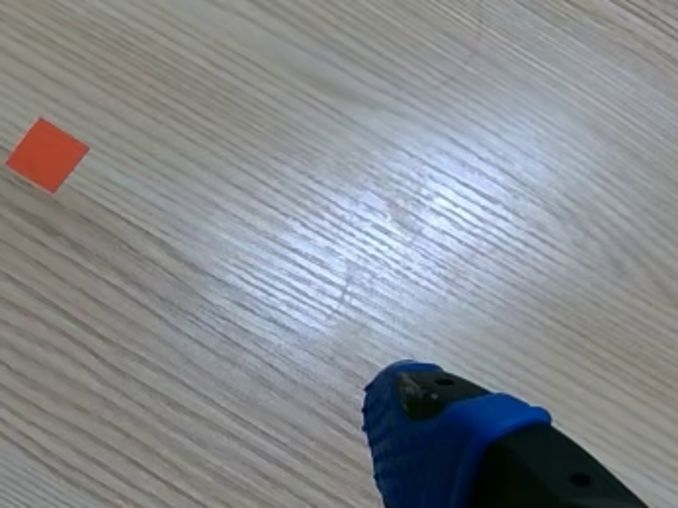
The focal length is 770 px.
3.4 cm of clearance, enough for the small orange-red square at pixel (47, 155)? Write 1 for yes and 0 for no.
1
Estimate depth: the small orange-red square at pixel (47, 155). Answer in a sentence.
The small orange-red square at pixel (47, 155) lies at roughly 25.4 cm from the camera.
